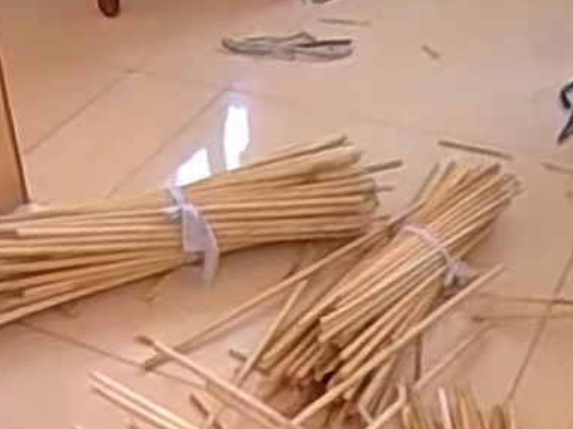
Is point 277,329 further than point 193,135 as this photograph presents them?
No

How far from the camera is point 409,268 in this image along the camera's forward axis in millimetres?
1193

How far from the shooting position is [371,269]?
3.875 feet

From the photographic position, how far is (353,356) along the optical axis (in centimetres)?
108.9

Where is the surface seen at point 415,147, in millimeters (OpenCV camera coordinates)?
(176, -93, 1448)

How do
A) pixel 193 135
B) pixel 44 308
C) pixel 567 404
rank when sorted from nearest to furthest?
pixel 567 404 < pixel 44 308 < pixel 193 135

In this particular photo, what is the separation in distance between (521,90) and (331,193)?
0.49m

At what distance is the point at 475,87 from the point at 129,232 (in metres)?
0.71

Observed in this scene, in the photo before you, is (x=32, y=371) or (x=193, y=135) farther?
(x=193, y=135)

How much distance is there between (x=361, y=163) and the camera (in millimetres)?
1348

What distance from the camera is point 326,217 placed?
1325 mm

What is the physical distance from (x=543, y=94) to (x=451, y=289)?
21.56 inches

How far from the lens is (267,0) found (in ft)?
6.69

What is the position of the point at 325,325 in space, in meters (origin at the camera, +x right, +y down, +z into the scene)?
(0.041, 0.117, 1.122)

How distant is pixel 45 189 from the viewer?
5.198ft

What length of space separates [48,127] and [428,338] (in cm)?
91.3

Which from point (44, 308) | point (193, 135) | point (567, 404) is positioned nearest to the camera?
point (567, 404)

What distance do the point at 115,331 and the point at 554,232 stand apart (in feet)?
1.91

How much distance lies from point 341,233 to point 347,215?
0.95 inches

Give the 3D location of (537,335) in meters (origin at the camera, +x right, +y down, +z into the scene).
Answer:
(0.275, 0.133, 1.179)

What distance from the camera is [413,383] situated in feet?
3.55

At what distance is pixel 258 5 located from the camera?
6.623 ft

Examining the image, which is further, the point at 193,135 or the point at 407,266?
the point at 193,135
